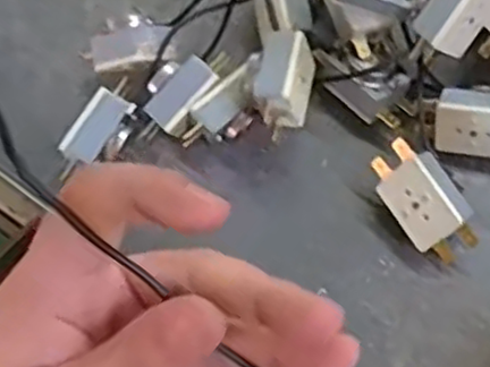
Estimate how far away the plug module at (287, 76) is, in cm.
35.5
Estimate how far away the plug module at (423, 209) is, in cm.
35.7
